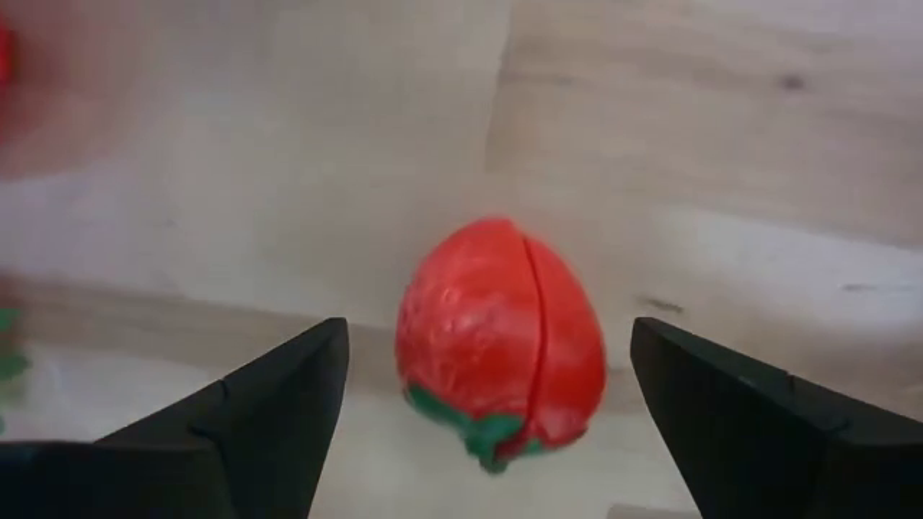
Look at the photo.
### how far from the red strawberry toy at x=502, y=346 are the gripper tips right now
26 mm

